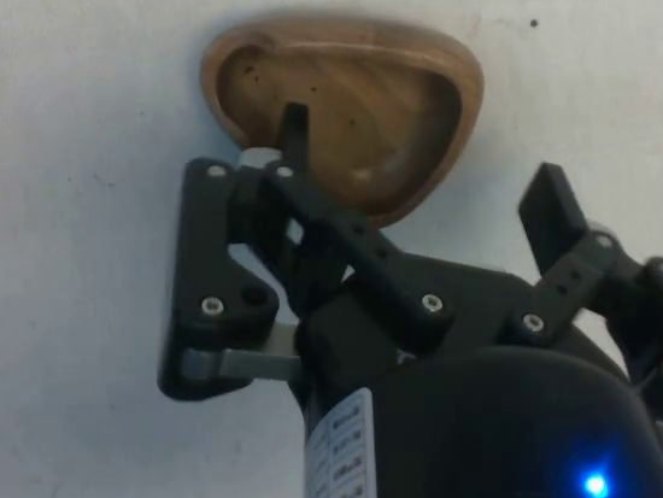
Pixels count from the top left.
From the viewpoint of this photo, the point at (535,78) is 10.9 inches away.
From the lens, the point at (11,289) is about 12.2 inches away.
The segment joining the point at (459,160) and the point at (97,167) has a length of 5.6 inches.
